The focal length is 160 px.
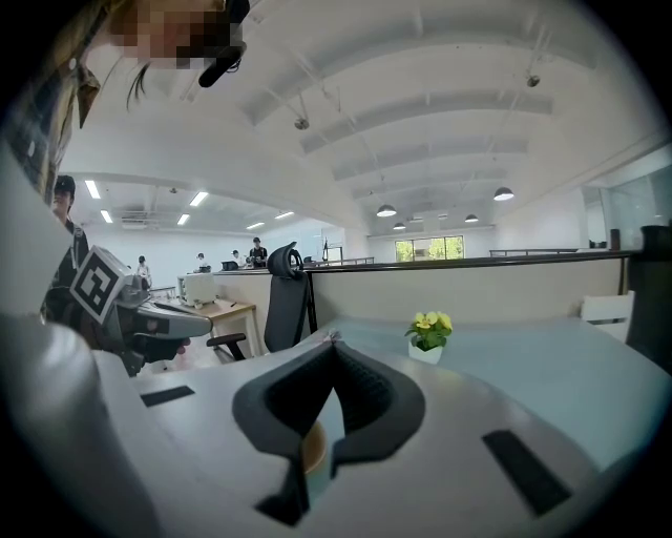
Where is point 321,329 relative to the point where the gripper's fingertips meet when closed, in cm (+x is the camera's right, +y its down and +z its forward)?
(-5.9, 22.4, 55.4)

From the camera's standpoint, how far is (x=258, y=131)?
2.254 metres

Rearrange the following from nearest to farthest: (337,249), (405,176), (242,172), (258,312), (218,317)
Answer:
1. (218,317)
2. (258,312)
3. (242,172)
4. (405,176)
5. (337,249)

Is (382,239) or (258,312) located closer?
(258,312)

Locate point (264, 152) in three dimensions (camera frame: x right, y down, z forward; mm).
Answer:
(-1410, -2186, 2518)

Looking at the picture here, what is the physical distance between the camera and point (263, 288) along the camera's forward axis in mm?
1060

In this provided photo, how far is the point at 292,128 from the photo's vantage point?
2509mm

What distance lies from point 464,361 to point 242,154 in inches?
137.30

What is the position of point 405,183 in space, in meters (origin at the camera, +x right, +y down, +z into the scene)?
(2.031, -2.440, 4.155)

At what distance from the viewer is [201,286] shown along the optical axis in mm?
1075

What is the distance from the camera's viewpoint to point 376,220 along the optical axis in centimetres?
582.5

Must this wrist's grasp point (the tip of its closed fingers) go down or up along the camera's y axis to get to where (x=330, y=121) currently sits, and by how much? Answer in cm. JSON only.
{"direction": "up", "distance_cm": 288.6}

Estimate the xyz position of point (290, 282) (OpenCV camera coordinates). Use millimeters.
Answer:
(-222, 77, 733)

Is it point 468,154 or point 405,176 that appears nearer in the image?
point 468,154

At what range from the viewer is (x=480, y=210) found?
407.4cm

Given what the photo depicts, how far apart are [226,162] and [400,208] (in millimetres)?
5378

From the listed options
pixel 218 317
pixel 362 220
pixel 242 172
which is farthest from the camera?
pixel 362 220

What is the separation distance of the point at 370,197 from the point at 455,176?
266.0 centimetres

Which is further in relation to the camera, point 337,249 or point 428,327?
point 337,249

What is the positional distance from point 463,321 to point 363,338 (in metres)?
0.424

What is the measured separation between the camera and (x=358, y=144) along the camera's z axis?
120.58 inches

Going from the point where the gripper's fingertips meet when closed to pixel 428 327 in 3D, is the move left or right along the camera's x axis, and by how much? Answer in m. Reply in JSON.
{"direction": "right", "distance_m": 0.217}

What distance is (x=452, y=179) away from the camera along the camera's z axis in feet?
11.676

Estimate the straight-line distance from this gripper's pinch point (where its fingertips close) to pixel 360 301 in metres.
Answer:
0.660

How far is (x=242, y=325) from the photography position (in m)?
1.148

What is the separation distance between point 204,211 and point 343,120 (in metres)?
4.618

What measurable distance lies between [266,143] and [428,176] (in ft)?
13.813
